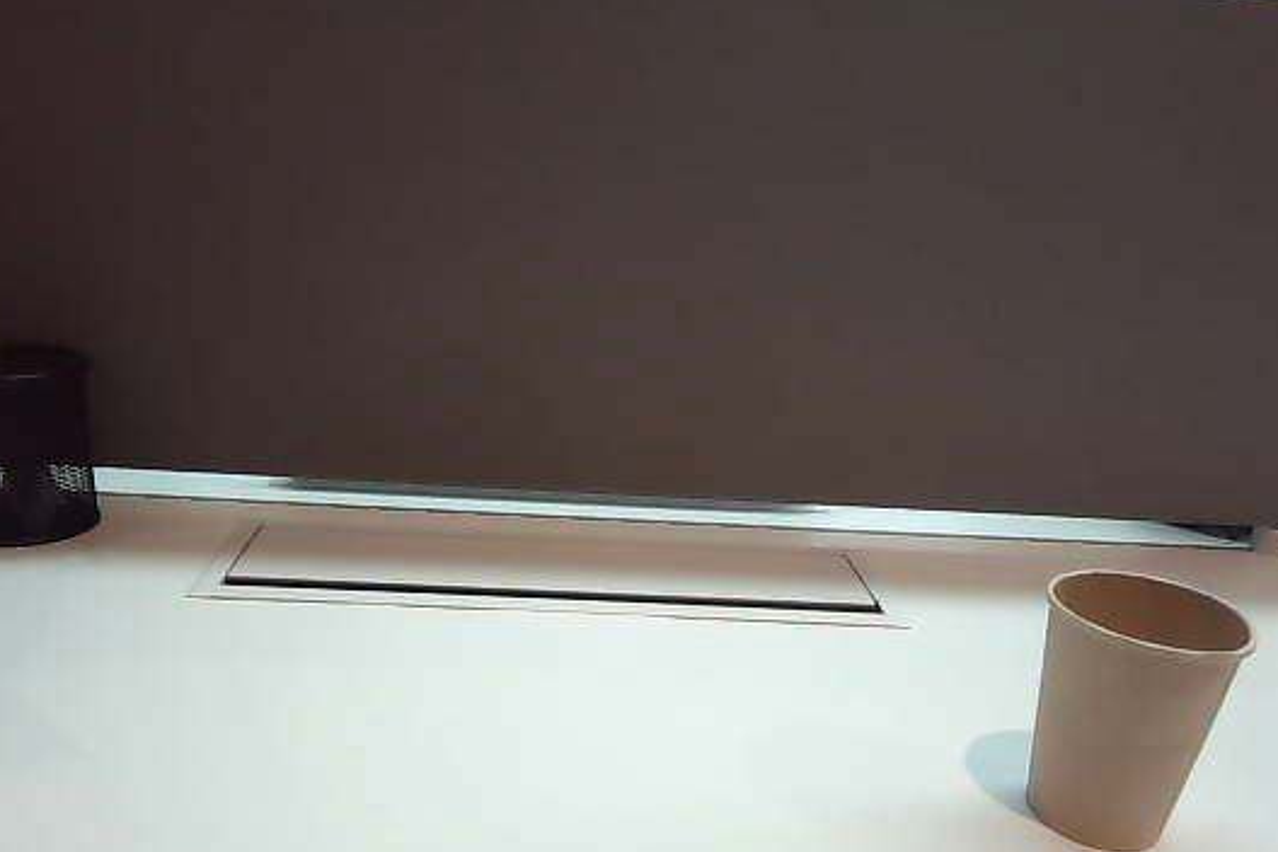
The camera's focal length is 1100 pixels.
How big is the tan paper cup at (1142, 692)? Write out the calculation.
Actual span ≈ 10.9 cm
Opposite edges: (1126, 848), (1155, 579)
Apparent span = √((1155 - 1126)² + (848 - 579)²) = 271 px
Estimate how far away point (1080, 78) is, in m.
0.627
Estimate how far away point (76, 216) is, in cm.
63.1
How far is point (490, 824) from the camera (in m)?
0.418
